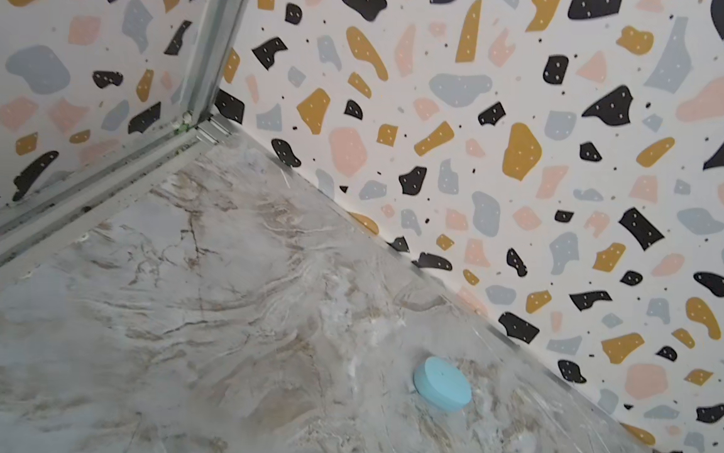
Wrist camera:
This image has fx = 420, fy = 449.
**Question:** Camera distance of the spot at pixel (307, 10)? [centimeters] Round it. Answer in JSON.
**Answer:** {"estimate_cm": 48}

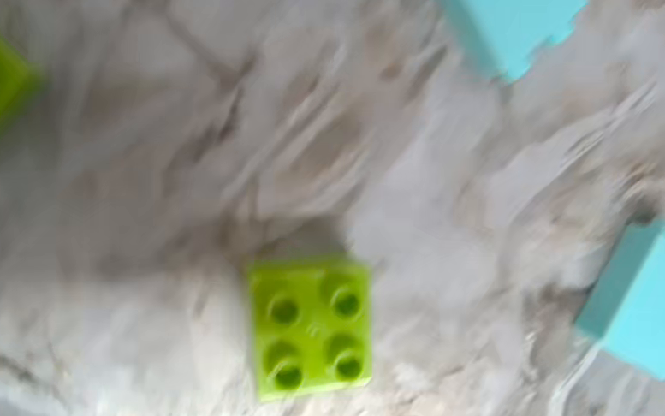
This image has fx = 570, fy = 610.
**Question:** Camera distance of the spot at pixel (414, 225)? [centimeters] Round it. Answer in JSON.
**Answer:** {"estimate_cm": 17}

